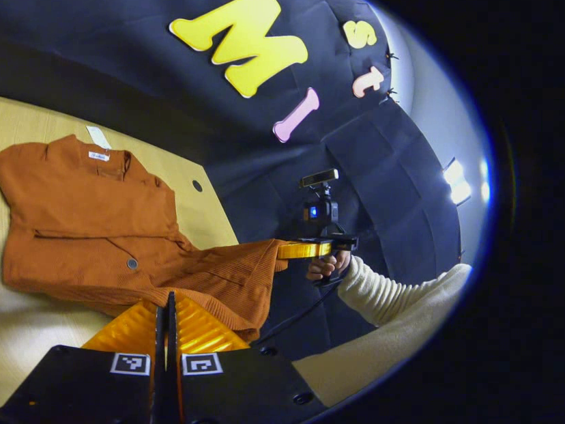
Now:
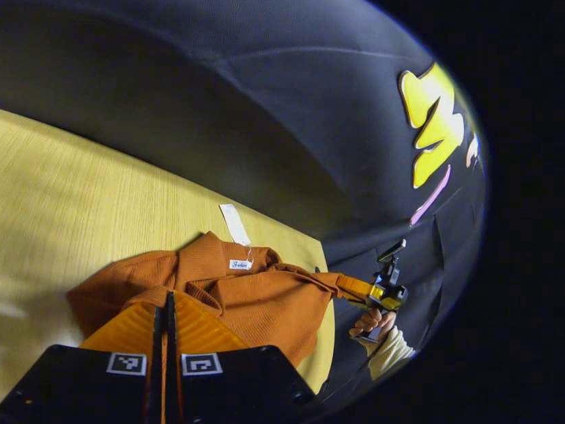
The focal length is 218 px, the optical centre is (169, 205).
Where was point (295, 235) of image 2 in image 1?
[165, 154]
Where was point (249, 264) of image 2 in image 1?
[106, 157]
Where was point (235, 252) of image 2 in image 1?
[94, 149]
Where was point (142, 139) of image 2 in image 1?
[31, 91]
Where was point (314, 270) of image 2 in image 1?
[192, 185]
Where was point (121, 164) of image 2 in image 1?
[21, 107]
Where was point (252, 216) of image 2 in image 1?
[117, 135]
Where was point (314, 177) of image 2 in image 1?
[137, 95]
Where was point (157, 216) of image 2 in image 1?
[41, 130]
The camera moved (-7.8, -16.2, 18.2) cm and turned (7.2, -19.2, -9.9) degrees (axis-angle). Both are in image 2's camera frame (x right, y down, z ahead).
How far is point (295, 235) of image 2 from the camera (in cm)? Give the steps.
In image 1: (165, 154)
Lens distortion: too large to triangulate
Estimated depth ≈ 46.7 cm
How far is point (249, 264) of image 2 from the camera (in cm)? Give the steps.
In image 1: (106, 157)
Lens distortion: too large to triangulate
Estimated depth ≈ 28.4 cm
